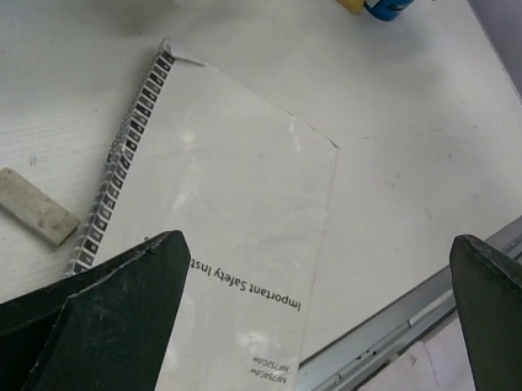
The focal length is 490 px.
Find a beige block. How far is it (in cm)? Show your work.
Pixel: (30, 207)
Opposite edges: (19, 222), (41, 190)
Size in the image = √((41 - 19)² + (222 - 190)²) = 39 px
Physical size ≈ 2.2 cm
Depth = focal length · physical size / size in the image = 490 · 2.2 / 39 = 27.6 cm
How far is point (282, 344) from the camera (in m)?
0.359
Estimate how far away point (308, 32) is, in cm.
50.7
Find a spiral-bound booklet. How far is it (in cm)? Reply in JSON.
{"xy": [228, 246], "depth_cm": 35.5}
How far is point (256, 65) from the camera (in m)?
0.449
